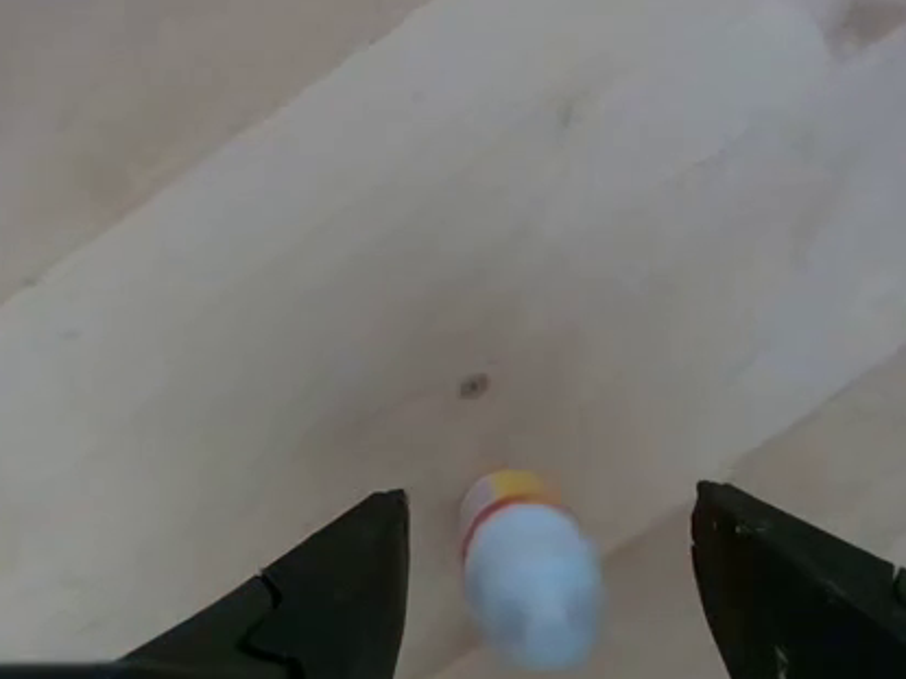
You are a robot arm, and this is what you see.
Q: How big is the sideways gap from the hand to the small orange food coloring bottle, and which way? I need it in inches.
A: left by 0.2
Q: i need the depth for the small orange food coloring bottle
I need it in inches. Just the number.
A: 3.5
